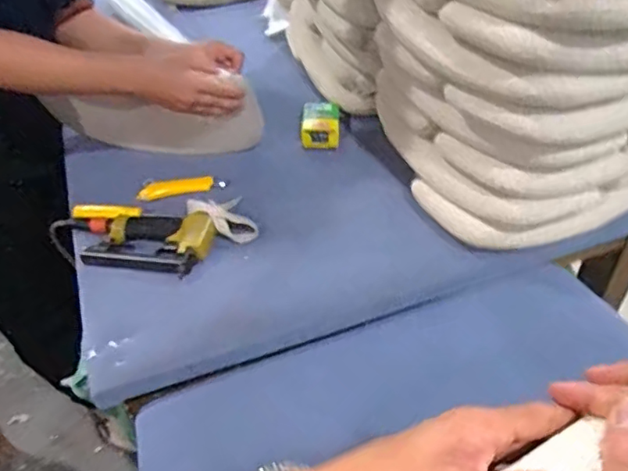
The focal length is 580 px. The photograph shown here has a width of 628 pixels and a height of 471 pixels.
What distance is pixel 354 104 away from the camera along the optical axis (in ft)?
4.125

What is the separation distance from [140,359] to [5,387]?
1246 mm

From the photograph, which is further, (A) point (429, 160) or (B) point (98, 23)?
(B) point (98, 23)

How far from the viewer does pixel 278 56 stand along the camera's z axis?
152.6cm

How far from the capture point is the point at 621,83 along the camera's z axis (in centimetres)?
75.0

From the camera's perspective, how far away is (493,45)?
731 millimetres

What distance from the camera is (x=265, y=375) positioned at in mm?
855

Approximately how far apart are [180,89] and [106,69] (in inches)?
4.80

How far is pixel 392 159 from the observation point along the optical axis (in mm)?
1160

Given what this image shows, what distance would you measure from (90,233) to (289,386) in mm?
429

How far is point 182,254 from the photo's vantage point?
93.0 cm

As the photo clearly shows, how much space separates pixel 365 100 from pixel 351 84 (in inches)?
1.74

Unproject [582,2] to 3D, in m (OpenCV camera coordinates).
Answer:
(0.303, -0.262, 0.641)

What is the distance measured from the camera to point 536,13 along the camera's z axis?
0.665m

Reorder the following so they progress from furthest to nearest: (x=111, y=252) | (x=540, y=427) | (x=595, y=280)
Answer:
(x=595, y=280) → (x=111, y=252) → (x=540, y=427)

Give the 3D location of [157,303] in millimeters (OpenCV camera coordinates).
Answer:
(-235, 103, 883)

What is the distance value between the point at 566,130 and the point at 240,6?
1.165m

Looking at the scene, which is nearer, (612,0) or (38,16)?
(612,0)

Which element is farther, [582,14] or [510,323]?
[510,323]

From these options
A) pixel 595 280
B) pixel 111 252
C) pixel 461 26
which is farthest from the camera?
pixel 595 280

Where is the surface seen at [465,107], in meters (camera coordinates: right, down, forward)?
(0.219, -0.184, 0.824)

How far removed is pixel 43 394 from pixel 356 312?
135.7 cm

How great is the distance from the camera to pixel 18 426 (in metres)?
1.687
